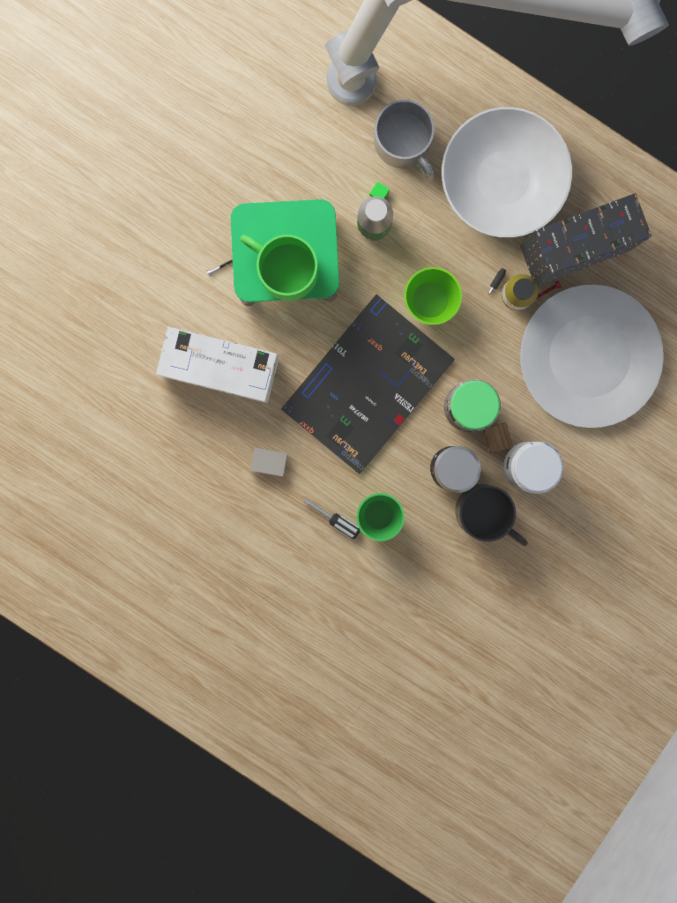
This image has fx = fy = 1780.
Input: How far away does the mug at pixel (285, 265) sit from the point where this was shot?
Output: 2.53 m
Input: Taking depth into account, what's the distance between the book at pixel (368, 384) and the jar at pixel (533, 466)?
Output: 0.29 m
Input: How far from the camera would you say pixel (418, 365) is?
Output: 2.63 m
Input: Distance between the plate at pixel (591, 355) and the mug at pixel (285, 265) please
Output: 0.48 m
